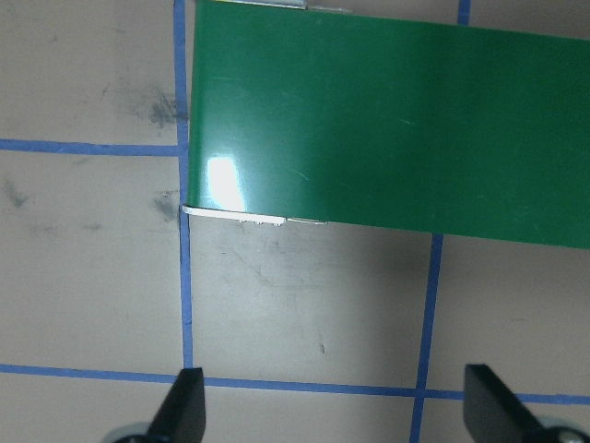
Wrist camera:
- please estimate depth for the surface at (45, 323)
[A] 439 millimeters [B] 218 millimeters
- [A] 439 millimeters
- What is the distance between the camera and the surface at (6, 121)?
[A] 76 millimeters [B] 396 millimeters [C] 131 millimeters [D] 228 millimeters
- [B] 396 millimeters
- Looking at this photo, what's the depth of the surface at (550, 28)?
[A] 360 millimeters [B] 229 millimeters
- [A] 360 millimeters
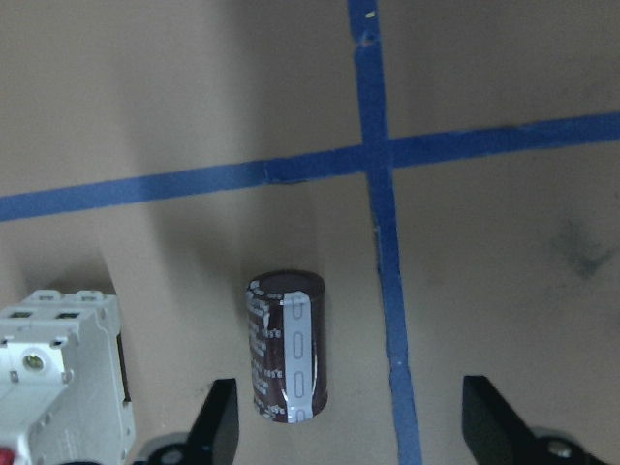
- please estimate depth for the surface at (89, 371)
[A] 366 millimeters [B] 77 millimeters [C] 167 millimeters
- [C] 167 millimeters
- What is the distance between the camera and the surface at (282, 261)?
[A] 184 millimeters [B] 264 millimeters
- [A] 184 millimeters
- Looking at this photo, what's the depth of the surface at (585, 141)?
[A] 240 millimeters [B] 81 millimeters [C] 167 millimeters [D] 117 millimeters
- [C] 167 millimeters
